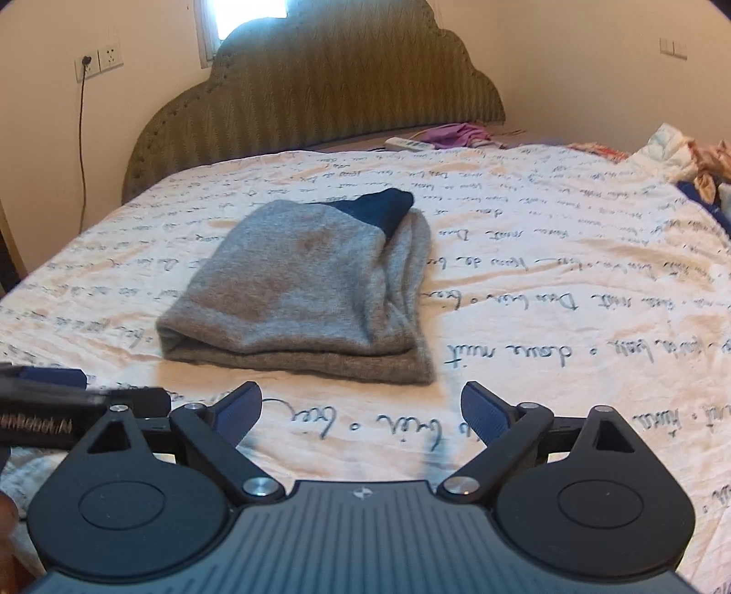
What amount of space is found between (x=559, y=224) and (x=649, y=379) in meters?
0.262

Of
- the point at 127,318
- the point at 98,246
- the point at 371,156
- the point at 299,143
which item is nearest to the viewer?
the point at 127,318

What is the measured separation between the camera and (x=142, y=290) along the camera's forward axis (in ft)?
1.086

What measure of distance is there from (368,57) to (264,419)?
1.505m

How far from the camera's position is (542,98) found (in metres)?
1.628

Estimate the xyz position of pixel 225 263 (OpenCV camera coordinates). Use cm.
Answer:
(-11.7, -3.6, 27.3)

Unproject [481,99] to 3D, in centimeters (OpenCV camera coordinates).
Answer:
(72.1, -125.1, 170.7)

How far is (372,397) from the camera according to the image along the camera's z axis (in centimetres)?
20.5

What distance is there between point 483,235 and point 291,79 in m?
1.092

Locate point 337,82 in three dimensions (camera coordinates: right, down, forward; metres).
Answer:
(-0.102, -0.903, 1.161)

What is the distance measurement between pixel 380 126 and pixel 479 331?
55.59 inches

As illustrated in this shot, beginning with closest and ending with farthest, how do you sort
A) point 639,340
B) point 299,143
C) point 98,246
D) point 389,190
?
1. point 639,340
2. point 389,190
3. point 98,246
4. point 299,143

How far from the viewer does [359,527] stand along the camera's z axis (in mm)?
47

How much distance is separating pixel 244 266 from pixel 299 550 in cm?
25.9

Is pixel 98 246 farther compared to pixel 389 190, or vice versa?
pixel 98 246

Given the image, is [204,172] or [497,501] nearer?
[497,501]

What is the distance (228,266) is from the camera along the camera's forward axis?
10.66 inches

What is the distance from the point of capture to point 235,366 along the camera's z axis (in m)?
0.231

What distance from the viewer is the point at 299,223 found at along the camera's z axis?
0.335m

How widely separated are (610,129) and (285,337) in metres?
2.124

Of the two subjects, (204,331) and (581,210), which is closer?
(204,331)

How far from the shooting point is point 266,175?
661 millimetres

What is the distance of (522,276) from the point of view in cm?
30.2
